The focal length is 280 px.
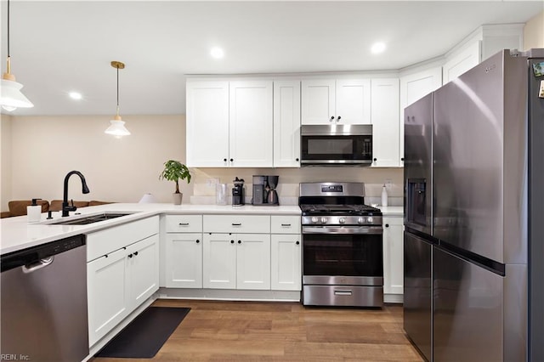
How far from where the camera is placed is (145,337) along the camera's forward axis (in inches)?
86.3

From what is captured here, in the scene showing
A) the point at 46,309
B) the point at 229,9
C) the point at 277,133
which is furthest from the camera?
the point at 277,133

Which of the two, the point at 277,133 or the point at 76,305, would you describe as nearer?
the point at 76,305

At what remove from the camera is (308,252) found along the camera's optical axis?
9.03ft

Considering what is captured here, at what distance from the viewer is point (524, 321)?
1188 mm

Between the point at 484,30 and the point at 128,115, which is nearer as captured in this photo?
the point at 484,30

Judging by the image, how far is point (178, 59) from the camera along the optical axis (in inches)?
111

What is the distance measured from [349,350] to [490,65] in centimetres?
197

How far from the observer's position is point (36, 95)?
3980 mm

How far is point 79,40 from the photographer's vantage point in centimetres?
245

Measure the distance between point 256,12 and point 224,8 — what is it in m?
0.22

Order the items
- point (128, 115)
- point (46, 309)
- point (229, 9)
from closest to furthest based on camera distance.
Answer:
point (46, 309)
point (229, 9)
point (128, 115)

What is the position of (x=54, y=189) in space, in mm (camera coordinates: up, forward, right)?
(-144, 5008, -3882)

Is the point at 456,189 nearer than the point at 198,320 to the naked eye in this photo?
Yes

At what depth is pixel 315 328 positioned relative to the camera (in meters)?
2.35

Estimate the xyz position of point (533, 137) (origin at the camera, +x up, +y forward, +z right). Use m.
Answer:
(0.18, 1.18, 1.10)

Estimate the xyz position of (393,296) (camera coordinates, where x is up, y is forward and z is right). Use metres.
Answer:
(-1.18, 2.86, 1.24)

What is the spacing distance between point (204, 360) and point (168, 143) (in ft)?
12.1

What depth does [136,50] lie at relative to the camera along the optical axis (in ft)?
8.61

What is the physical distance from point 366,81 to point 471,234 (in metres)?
2.22

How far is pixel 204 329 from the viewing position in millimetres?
2334

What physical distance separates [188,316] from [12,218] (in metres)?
1.59

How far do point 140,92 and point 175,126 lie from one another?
3.39 ft
